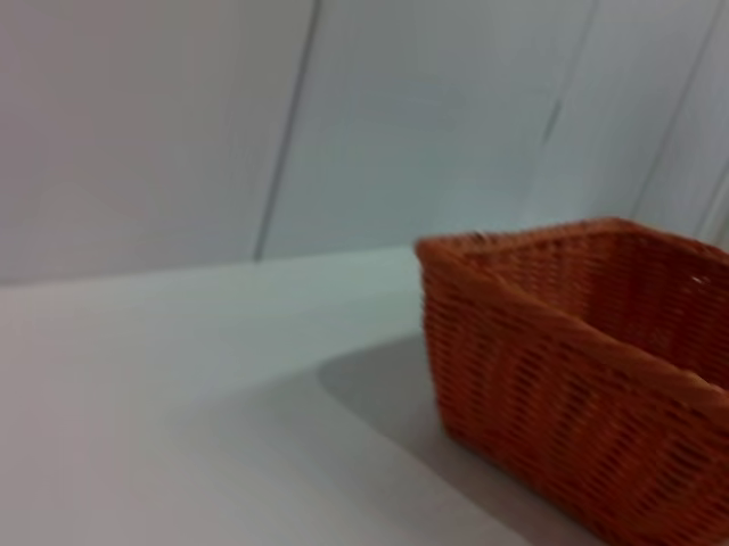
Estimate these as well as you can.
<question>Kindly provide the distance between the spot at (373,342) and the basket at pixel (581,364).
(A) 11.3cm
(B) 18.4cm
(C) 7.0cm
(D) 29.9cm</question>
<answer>(B)</answer>
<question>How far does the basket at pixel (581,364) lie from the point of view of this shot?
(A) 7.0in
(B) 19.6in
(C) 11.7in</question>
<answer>(C)</answer>
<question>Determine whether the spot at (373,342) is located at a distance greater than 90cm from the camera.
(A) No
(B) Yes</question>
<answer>(A)</answer>
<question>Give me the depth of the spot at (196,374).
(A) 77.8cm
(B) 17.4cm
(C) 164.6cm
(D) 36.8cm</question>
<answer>(D)</answer>
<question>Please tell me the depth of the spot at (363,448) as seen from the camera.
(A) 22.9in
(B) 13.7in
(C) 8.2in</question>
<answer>(B)</answer>
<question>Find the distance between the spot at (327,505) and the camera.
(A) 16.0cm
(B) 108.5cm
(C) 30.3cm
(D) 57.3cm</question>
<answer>(C)</answer>
